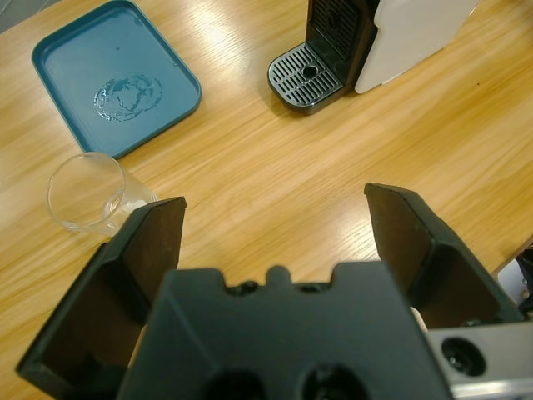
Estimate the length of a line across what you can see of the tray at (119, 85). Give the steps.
True size ≈ 17.2 cm
Edges: (59, 111), (168, 45)
Size in pixels = √((168 - 59)² + (111 - 45)²) = 127 px
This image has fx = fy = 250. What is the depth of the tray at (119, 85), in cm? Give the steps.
Depth = focal length × true size / size in pixels = 250 × 17.2 / 127 = 33.9 cm
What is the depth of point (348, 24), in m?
0.25
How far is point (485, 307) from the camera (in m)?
0.06
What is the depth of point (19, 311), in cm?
27.1
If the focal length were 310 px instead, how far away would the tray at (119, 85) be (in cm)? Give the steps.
Depth = focal length × true size / size in pixels = 310 × 17.2 / 127 = 42.0 cm
